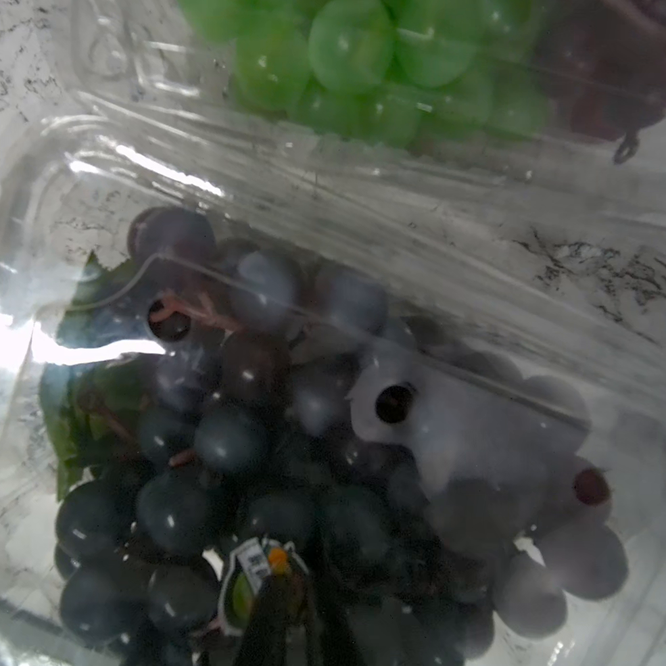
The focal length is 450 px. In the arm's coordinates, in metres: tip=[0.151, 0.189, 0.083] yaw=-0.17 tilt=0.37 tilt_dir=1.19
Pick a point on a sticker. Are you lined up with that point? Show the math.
Sticker: at (254, 577)
Where the gripper would land: (284, 471)
Offset right in the picture ≈ -0.010 m
Offset up in the picture ≈ 0.009 m, ignoring height (the point only appears below the landing spot because of the viewpoint)
Picture right, in the arm's axes = (cos(yaw), sin(yaw)) = (cos(-0.17), sin(-0.17)) = (0.986, -0.169)
Picture up, in the arm's axes = (-sin(yaw), cos(yaw)) = (0.169, 0.986)
Move = offset right · picture right + offset up · picture up = -0.010 · (0.986, -0.169) + 0.009 · (0.169, 0.986) = (-0.008, 0.011) m
Goal = tip + move = (0.151, 0.189) + (-0.008, 0.011) = (0.143, 0.200) m
Distance to move = √((-0.008)² + 0.011²) = 0.014 m
Lined up (within 0.02 m)? 0.014 < 0.02, so yes
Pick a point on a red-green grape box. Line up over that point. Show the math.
Red-green grape box: at (368, 40)
Where the gripper would land: (284, 471)
Offset right in the picture ≈ 0.013 m
Offset up in the picture ≈ 0.111 m
Picture right, in the arm's axes = (cos(yaw), sin(yaw)) = (cos(-0.17), sin(-0.17)) = (0.986, -0.169)
Picture up, in the arm's axes = (-sin(yaw), cos(yaw)) = (0.169, 0.986)
Move = offset right · picture right + offset up · picture up = 0.013 · (0.986, -0.169) + 0.111 · (0.169, 0.986) = (0.032, 0.107) m
Goal = tip + move = (0.151, 0.189) + (0.032, 0.107) = (0.183, 0.296) m
Distance to move = √(0.032² + 0.107²) = 0.112 m
Lined up to begin with (within 0.02 m)? 0.112 ≥ 0.02, so no
